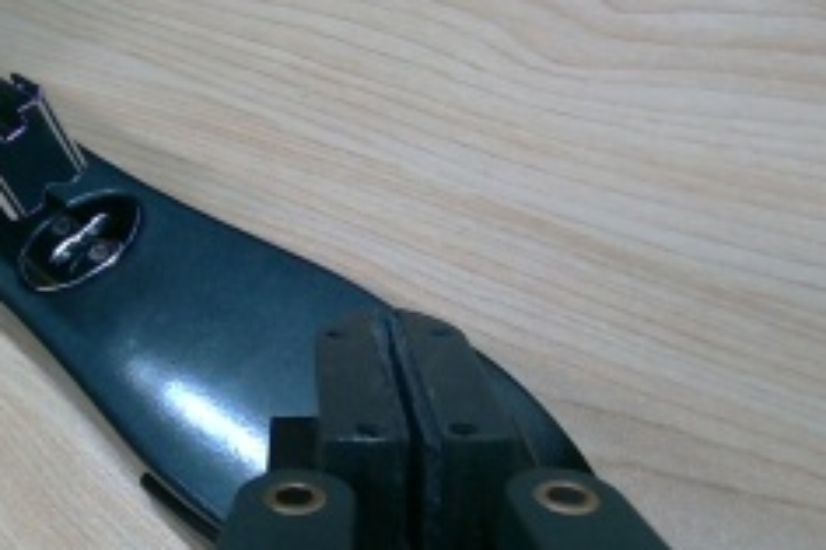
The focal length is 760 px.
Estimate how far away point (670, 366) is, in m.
0.13
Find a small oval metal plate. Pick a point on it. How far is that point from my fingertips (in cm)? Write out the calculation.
Where the fingertips would meet: pixel (377, 369), depth ≈ 11.2 cm
Small oval metal plate: pixel (78, 243), depth ≈ 15.3 cm
Ahead = object depth - fingertip depth = 15.3 - 11.2 = 4.1 cm
Right of the fingertips ≈ -5.7 cm
Down from the fingertips ≈ -2.3 cm
Total distance = √(ahead² + right² + down²) = √(4.1² + (-5.7)² + (-2.3)²) = 7.4 cm
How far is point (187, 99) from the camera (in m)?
0.21
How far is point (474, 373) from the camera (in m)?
0.08
